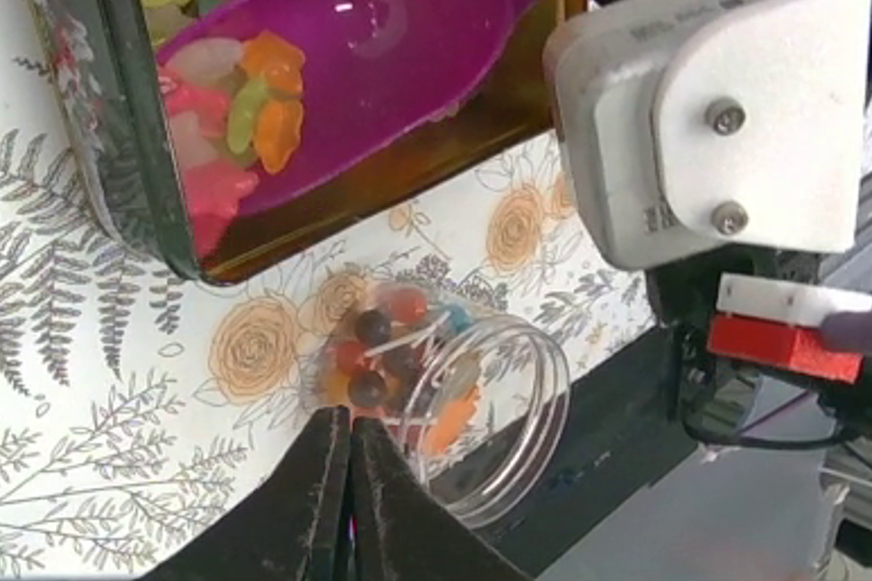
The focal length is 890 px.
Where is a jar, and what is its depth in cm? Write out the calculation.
Position in the image: (468, 383)
Endpoints: (353, 308), (548, 462)
Span in pixels = √((548 - 353)² + (462 - 308)²) = 248 px
True span ≈ 10.1 cm
Distance from the camera = focal length × true span / span in pixels = 890 × 10.1 / 248 = 36.2 cm
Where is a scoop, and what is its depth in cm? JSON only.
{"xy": [398, 10], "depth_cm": 25.3}
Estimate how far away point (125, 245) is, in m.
0.27
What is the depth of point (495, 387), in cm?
43.4
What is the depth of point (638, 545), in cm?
62.2
